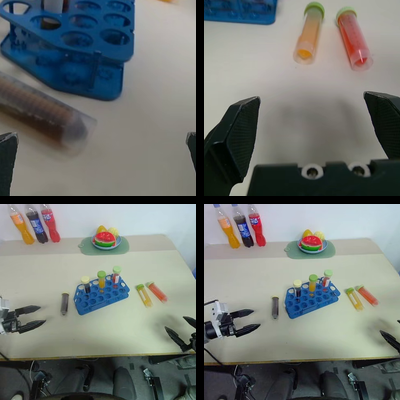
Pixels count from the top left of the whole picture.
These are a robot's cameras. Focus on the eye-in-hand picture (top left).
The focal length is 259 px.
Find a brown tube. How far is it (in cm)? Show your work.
Position in the image: (21, 98)
Edges: (12, 117), (29, 85)
Apparent size = sqrt((29 - 12)^2 + (117 - 85)^2) = 36 px
True size ≈ 2.8 cm
Distance = focal length * true size / apparent size = 259 * 2.8 / 36 = 20.1 cm
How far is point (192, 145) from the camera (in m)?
0.094
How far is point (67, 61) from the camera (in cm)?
24.8
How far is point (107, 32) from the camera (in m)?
0.240
